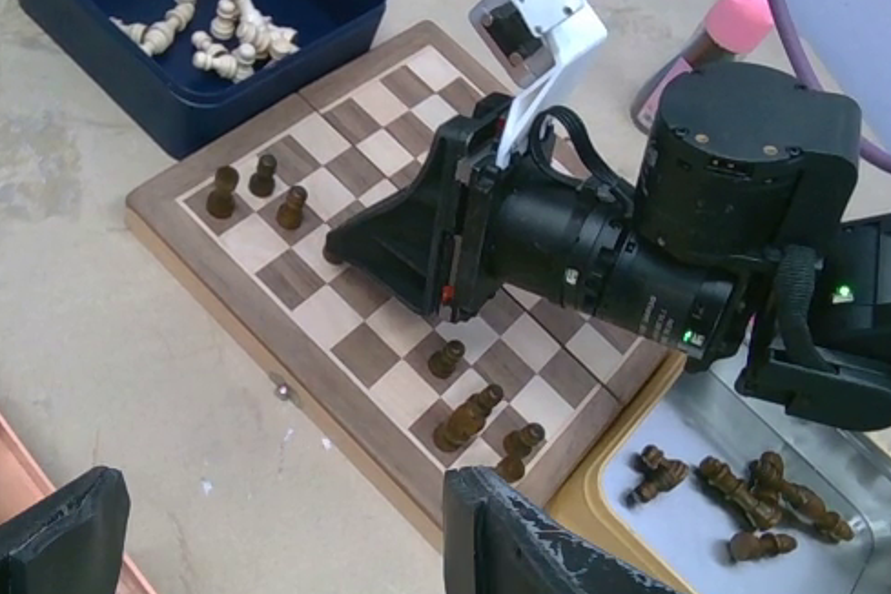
Query: How far across, left or right, is the dark brown pawn located at (219, 199) from the jaws?
Result: left by 58 mm
Query: What distance lies between the board located at (321, 325) and the tips of the gripper?
Result: 297 mm
Query: Would the dark brown pawn located at (219, 199) remain out ahead of the end effector after it moves 150 mm forward? (Y/N)
Result: Y
